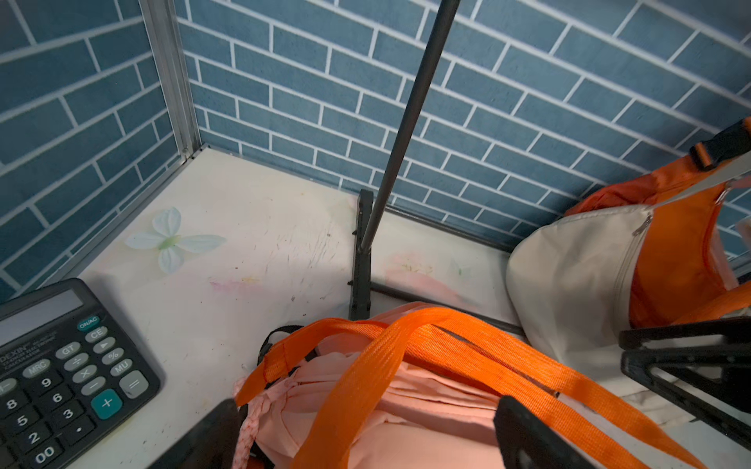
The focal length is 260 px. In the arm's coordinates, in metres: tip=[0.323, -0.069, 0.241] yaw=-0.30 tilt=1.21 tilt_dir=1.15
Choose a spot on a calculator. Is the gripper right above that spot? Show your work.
Calculator: pixel (76, 375)
Where the gripper would land: (325, 437)
Offset right in the picture ~ -0.210 m
Offset up in the picture ~ 0.055 m
Picture right, in the arm's axes = (cos(yaw), sin(yaw)) = (cos(-0.30), sin(-0.30)) = (0.955, -0.296)
Picture up, in the arm's axes = (-sin(yaw), cos(yaw)) = (0.296, 0.955)
Move = offset right * picture right + offset up * picture up = -0.210 * (0.955, -0.296) + 0.055 * (0.296, 0.955) = (-0.184, 0.115) m
New position = tip + move = (0.323, -0.069) + (-0.184, 0.115) = (0.139, 0.046) m
Distance to move = sqrt((-0.184)**2 + 0.115**2) = 0.217 m
Lined up (within 0.02 m)? 0.217 >= 0.02, so no
